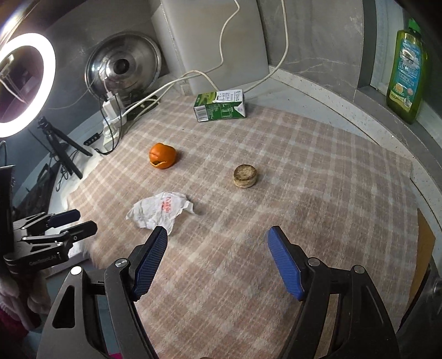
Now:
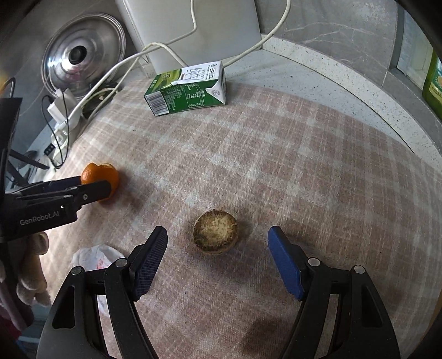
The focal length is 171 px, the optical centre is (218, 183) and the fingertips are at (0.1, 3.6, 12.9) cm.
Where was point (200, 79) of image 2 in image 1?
[230, 100]
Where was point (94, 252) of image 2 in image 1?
[160, 196]
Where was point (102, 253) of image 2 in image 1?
[169, 193]
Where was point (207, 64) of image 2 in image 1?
[233, 90]
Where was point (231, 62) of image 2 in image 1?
[249, 89]
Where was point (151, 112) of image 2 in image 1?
[195, 119]
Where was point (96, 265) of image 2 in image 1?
[162, 204]
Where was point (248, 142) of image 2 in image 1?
[259, 137]
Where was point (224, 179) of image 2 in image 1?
[246, 156]
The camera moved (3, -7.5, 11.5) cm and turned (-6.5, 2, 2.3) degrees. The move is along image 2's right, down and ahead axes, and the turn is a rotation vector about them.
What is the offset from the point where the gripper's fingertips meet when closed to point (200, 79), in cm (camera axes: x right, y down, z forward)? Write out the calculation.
In image 1: (230, 100)
Lens distortion: too large to triangulate
Estimated depth ≈ 18.5 cm
Right of the camera ≈ -2.3 cm
Down from the camera ≈ -13.2 cm
From the fingertips = (right, down, depth) - fingertips = (-2.3, -13.2, 18.5) - (0.1, 3.6, 12.9) = (-2.4, -16.8, 5.6) cm
Between the fingers? no
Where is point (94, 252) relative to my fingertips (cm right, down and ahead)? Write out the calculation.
In image 1: (160, 196)
Lens distortion: too large to triangulate
Estimated depth ≈ 12.8 cm
Right of the camera ≈ -12.5 cm
Down from the camera ≈ 7.0 cm
From the fingertips = (right, down, depth) - fingertips = (-12.5, 7.0, 12.8) - (0.1, 3.6, 12.9) = (-12.6, 3.4, -0.1) cm
Between the fingers? no
